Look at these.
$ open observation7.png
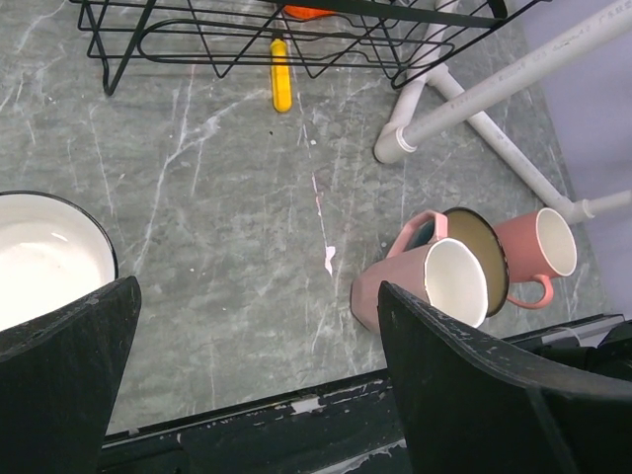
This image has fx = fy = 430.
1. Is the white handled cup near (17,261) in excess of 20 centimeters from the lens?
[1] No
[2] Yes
[2]
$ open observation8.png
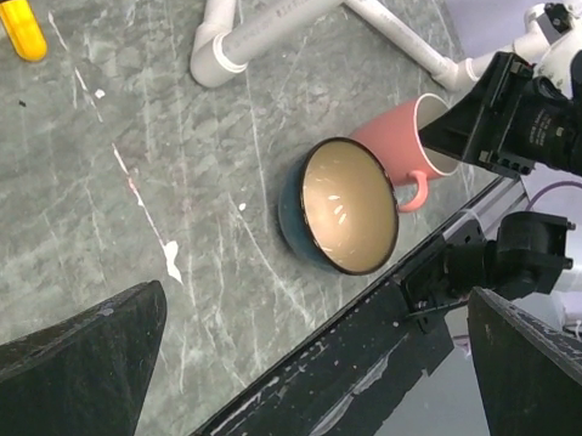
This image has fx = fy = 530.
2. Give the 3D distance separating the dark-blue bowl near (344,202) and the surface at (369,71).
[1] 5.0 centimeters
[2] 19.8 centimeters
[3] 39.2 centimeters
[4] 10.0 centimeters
[2]
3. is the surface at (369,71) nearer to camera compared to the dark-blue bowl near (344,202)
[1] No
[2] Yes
[1]
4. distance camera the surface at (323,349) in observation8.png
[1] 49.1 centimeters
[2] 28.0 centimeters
[1]
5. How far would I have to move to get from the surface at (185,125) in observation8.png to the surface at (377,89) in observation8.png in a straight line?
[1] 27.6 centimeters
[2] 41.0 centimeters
[1]
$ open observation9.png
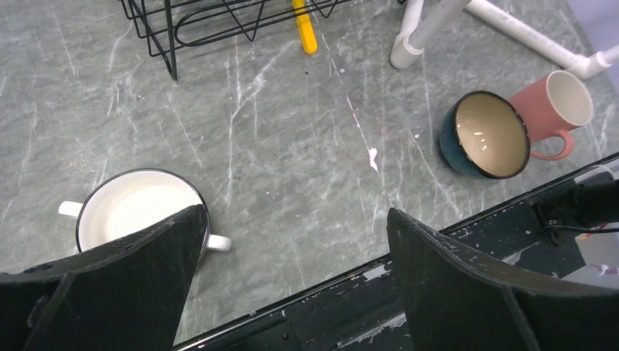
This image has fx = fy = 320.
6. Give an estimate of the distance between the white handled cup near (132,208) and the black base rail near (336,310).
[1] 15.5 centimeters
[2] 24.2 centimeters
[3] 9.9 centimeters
[2]
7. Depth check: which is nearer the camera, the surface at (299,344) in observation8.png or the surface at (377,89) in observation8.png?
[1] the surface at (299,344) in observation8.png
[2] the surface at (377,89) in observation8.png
[1]
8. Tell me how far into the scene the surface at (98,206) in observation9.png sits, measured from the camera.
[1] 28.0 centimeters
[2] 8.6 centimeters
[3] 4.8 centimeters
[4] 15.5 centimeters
[1]
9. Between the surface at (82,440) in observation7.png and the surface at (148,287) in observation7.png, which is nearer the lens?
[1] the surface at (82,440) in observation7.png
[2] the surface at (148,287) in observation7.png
[1]
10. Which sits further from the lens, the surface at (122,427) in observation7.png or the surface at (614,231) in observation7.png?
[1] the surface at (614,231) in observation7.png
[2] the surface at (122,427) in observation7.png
[1]
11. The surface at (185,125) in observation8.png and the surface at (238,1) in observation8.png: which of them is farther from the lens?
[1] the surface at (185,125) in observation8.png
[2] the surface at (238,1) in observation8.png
[2]
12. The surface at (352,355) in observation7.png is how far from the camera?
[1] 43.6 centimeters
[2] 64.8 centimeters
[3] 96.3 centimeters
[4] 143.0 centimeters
[1]
